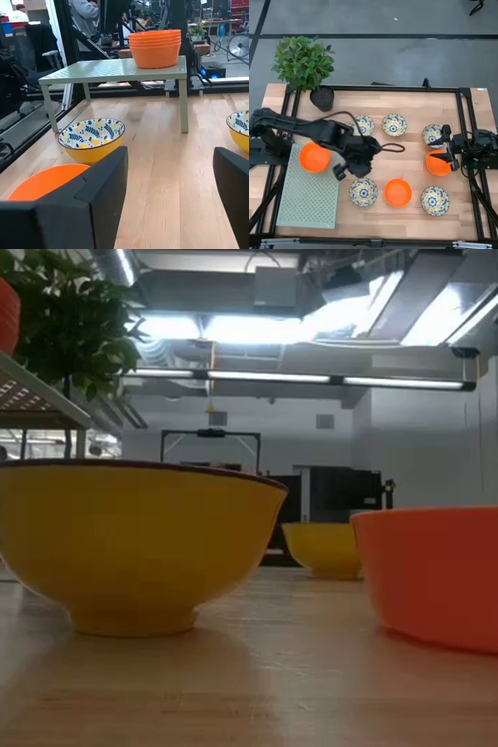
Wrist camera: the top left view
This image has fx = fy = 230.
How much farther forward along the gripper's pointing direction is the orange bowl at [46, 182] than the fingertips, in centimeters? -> The orange bowl at [46, 182]: 18.0 cm.
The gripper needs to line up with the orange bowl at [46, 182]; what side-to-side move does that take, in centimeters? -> 16.0 cm to the left, more or less.
